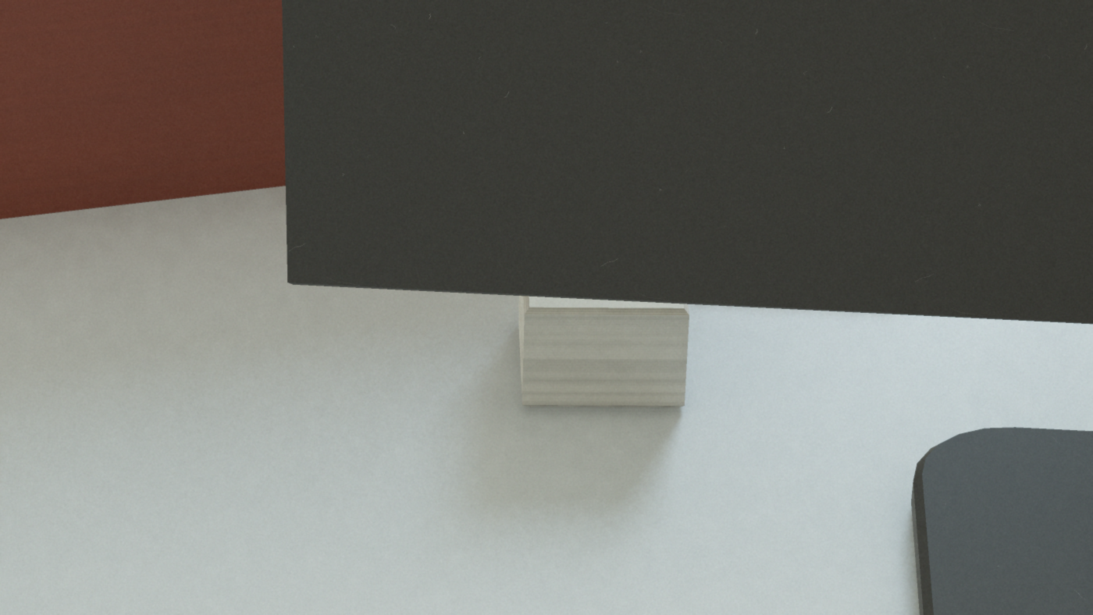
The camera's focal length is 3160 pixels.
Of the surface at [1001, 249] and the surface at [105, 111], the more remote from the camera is the surface at [105, 111].
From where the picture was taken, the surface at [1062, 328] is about 0.833m away.
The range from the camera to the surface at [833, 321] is 0.834m.
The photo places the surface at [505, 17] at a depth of 0.629m.
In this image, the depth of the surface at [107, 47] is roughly 0.856m.
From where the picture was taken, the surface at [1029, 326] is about 0.834m away.
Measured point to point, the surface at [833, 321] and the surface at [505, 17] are 0.230m apart.
